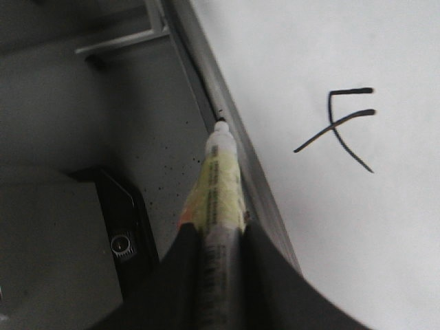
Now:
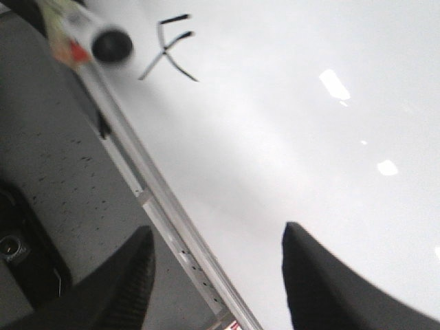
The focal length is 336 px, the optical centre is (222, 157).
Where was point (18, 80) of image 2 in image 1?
[160, 94]
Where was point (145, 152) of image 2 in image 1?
[279, 232]
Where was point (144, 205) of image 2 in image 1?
hidden
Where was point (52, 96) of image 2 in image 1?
[185, 113]
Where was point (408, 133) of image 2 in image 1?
out of view
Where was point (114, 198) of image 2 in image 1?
hidden
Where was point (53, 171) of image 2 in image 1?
[171, 182]
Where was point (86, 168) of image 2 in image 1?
hidden
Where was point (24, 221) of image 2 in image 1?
[138, 226]
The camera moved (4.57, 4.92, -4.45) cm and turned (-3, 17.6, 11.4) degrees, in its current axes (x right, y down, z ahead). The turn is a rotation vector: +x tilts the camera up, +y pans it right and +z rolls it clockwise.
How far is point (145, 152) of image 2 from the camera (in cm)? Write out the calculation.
Same point in image 1: (279, 232)
Lens distortion: small
Corrected for the turn = (279, 232) rotated by (3, -17.6, -11.4) degrees = (187, 211)
Parallax in y = 211 - 152 = 59 px
Pixels from centre = 211 - 157 = 54 px
Depth = (focal length × move down - pixels from centre × move ahead) / parallax = (336 × 4.92 - 54 × (-4.45)) / 59 = (1653.12 - (-240.3)) / 59 = 1893.42 / 59 = 32.1 cm
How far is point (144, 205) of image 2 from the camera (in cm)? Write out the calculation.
Same point in image 1: hidden, so can't triangulate
Depth by eye ≈ 68.3 cm
